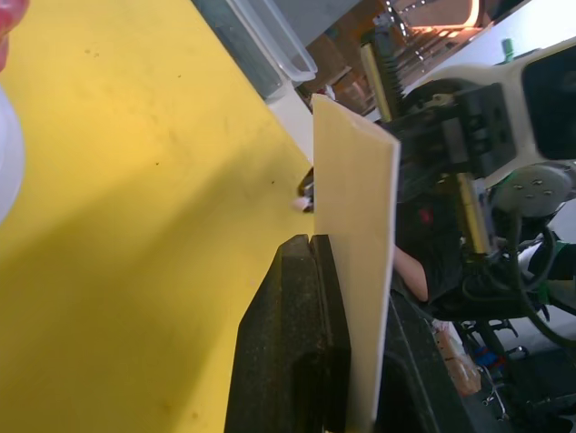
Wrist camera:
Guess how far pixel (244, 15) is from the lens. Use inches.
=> 16.4
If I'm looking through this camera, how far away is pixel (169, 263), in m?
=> 0.163
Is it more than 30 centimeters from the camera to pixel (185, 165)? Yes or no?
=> No.
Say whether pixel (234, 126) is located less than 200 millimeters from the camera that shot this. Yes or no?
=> No.
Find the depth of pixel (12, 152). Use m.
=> 0.112
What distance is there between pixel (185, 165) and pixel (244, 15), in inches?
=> 11.4
